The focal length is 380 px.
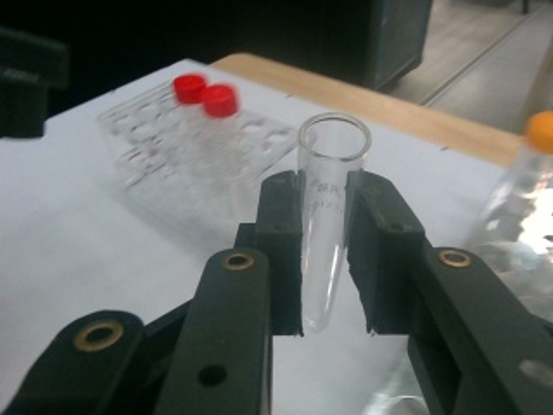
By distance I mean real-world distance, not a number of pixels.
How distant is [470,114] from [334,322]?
1776mm

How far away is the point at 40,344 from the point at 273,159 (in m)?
0.19

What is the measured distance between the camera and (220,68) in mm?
588

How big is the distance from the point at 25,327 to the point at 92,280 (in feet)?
0.16

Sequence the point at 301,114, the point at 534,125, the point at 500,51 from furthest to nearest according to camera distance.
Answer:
the point at 500,51 → the point at 301,114 → the point at 534,125

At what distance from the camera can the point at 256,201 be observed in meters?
0.26

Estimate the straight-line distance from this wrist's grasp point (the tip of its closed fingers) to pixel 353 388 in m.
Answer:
0.14

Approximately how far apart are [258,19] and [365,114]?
110.8 cm

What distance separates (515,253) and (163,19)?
3.753ft

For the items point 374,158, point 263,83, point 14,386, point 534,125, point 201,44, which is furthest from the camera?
point 201,44

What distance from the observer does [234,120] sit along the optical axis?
0.22 m

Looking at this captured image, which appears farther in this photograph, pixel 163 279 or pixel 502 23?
pixel 502 23

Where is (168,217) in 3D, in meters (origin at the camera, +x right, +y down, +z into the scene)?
(-0.091, 0.008, 0.325)

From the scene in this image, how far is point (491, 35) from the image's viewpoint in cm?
239.9

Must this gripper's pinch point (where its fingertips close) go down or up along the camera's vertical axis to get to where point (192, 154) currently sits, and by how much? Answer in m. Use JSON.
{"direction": "up", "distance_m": 0.044}

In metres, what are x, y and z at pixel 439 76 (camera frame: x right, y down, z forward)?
(0.892, -0.713, 1.996)

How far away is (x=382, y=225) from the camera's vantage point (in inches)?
2.95

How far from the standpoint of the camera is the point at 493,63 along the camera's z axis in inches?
82.64

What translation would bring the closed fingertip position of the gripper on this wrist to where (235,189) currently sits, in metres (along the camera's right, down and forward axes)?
(-0.040, -0.018, 0.124)

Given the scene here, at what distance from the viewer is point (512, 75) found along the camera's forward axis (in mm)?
1981

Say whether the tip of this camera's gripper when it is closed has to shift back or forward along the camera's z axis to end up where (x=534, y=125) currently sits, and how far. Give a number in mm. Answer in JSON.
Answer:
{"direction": "forward", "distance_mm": 57}

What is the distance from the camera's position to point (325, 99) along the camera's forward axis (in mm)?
498

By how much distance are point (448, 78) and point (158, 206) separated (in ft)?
6.78

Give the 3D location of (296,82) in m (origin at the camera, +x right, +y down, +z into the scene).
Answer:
(0.029, -0.181, 0.542)

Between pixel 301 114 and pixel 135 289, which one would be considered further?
pixel 301 114

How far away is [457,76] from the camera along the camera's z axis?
1.99m
